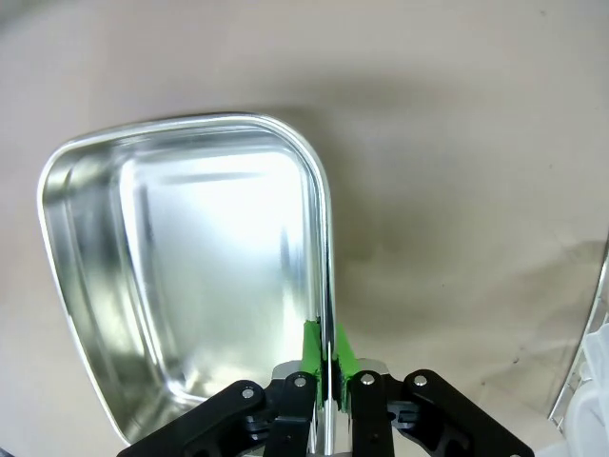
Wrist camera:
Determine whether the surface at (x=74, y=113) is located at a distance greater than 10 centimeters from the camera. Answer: yes
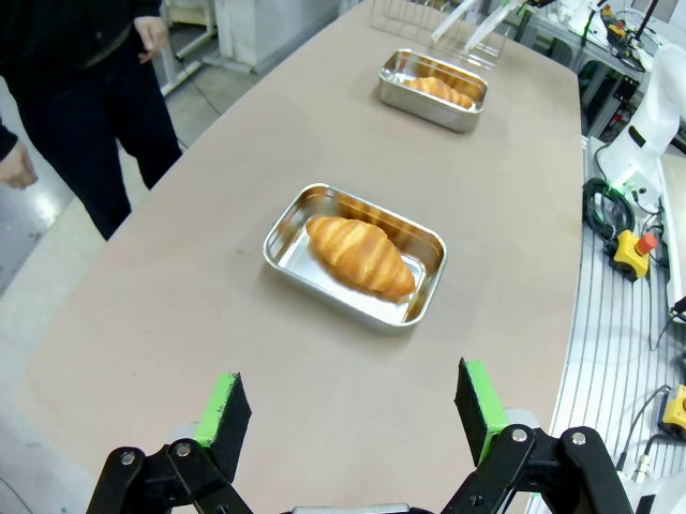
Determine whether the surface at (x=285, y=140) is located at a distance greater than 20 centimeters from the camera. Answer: yes
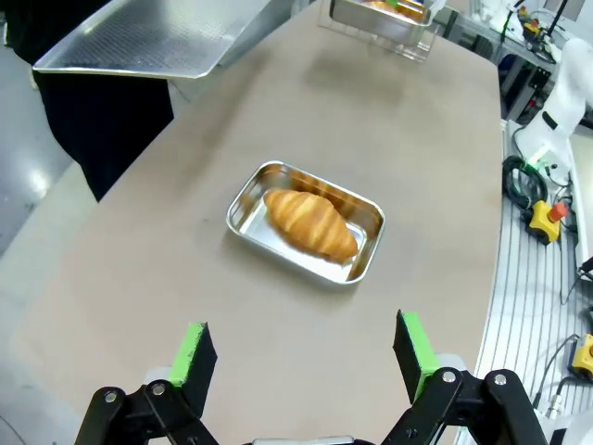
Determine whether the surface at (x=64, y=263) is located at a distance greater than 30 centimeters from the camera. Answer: yes
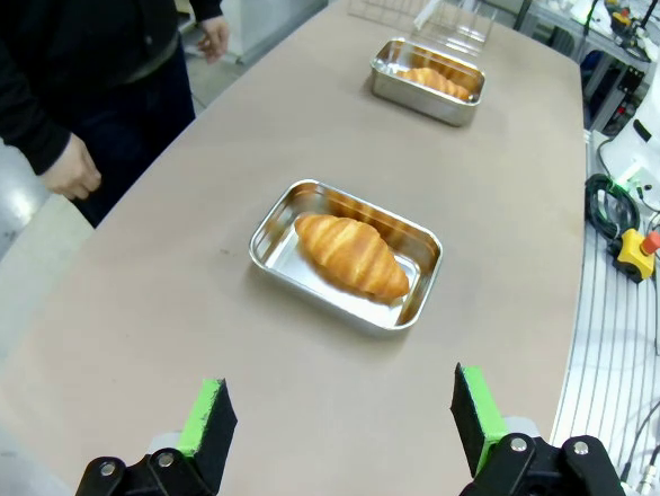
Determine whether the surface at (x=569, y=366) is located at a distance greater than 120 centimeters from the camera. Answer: no
